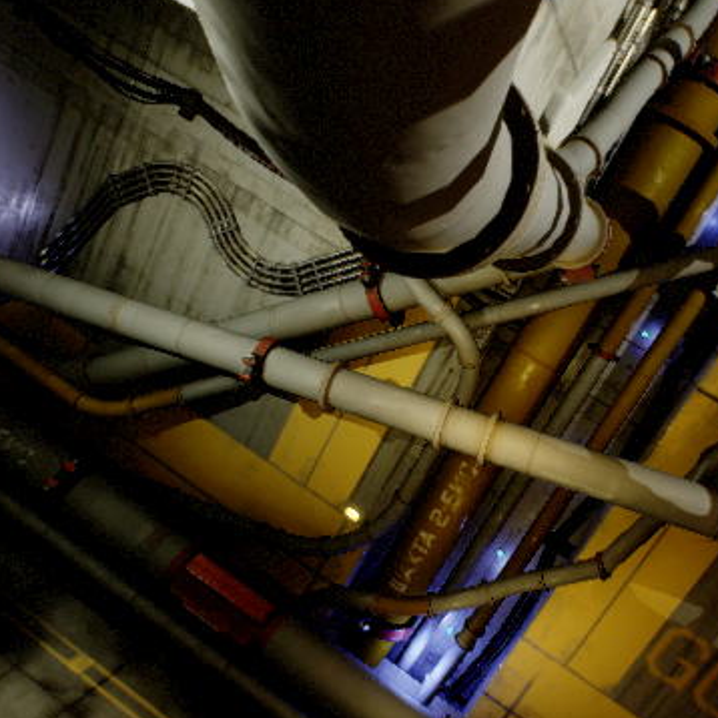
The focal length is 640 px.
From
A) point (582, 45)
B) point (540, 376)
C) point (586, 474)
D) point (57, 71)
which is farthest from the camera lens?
point (57, 71)

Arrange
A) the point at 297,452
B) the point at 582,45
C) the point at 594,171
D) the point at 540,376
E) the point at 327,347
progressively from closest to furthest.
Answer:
1. the point at 582,45
2. the point at 594,171
3. the point at 540,376
4. the point at 327,347
5. the point at 297,452

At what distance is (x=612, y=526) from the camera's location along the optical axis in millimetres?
7562

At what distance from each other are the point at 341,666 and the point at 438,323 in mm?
4553

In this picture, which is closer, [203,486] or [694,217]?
[694,217]

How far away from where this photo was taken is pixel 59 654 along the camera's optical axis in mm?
7884

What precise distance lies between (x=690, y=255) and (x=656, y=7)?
9.51 feet

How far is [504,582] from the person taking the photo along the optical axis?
787cm

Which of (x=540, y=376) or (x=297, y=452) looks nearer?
(x=540, y=376)

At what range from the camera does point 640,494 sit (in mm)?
6221

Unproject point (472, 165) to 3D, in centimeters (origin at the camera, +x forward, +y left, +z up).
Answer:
(122, -22, 37)

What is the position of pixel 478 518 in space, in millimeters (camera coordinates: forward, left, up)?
(8771, -1696, -2239)

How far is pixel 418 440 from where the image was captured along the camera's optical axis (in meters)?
8.49

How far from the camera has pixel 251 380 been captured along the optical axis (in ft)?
25.3

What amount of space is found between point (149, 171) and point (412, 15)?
31.3 feet

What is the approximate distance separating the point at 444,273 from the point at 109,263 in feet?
30.1

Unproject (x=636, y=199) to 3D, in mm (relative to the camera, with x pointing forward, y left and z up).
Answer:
(6725, -3070, 1757)

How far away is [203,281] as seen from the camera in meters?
9.51

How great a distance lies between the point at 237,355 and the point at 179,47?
14.3 ft

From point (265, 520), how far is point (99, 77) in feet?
21.8

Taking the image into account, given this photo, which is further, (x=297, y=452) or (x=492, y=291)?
(x=297, y=452)

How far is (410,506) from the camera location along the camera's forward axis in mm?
8416

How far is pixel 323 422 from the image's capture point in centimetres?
904
